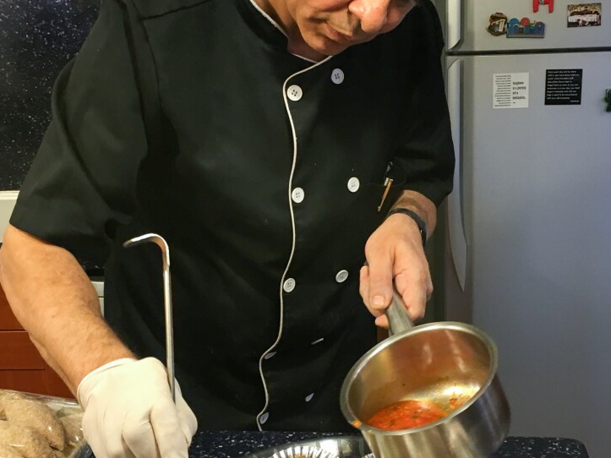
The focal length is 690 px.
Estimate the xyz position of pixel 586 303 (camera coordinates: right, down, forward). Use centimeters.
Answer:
(71, 19, 171)

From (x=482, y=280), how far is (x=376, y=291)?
98 cm

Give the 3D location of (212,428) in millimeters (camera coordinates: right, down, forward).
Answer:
(-143, 309, 1066)

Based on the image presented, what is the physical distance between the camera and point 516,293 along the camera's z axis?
1.73m

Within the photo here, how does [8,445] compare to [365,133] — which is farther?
[365,133]

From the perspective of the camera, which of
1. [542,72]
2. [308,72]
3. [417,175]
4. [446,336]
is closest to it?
[446,336]

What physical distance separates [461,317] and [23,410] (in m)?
1.22

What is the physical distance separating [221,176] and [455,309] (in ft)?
3.42

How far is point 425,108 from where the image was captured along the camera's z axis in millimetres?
1085

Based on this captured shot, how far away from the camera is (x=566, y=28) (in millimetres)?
1562

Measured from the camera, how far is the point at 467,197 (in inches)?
66.8

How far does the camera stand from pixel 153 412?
62 cm

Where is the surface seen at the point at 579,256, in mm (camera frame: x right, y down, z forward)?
(678, 68, 1686)

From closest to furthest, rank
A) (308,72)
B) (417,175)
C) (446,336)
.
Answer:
(446,336) < (308,72) < (417,175)

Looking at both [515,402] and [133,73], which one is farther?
[515,402]

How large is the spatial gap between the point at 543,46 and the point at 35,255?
1.26m

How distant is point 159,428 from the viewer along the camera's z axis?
2.05 ft

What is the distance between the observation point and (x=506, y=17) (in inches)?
61.7

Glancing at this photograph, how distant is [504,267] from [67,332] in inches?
49.4

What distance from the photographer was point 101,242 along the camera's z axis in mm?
837

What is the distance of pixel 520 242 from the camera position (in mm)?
1700

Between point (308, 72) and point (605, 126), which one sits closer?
point (308, 72)

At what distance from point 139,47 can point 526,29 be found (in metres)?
1.04
